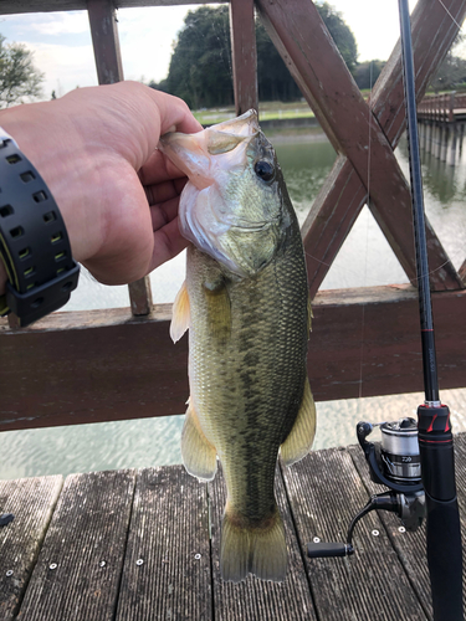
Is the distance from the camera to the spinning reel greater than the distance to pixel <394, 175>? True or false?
False
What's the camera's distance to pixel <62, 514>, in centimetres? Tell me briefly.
It's 60.0 centimetres away.
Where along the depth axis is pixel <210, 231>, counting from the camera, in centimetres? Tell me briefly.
Around 39.4 centimetres.
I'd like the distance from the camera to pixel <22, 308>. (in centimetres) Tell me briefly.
It's roughly 33.0 centimetres from the lens.
